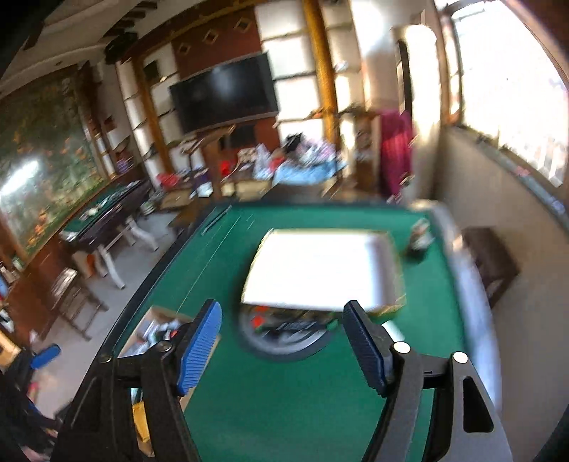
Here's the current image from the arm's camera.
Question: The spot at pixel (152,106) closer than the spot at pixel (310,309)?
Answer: Nope

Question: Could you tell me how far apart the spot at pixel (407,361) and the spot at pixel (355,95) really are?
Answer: 2235 millimeters

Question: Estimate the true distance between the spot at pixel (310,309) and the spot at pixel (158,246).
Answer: 2191 millimeters

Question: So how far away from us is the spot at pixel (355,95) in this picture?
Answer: 1616 millimeters

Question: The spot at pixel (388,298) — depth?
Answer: 407 millimeters

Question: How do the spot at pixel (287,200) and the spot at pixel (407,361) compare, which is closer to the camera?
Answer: The spot at pixel (407,361)

